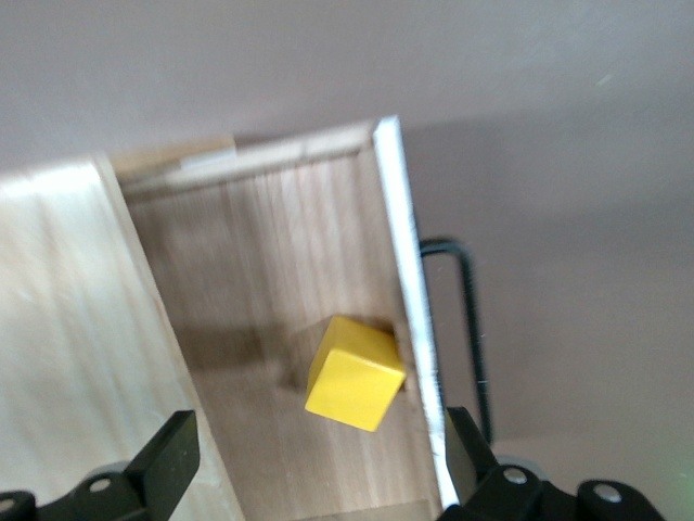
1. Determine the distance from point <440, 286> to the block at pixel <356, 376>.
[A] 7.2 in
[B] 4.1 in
A
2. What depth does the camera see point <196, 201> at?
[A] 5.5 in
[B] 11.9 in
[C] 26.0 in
B
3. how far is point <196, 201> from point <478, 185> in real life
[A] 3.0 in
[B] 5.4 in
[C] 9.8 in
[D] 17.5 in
C
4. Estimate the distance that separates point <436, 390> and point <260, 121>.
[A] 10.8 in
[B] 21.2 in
A
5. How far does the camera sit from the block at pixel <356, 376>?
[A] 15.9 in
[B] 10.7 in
B
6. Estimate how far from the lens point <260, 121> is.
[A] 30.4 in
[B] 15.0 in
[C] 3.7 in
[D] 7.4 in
B
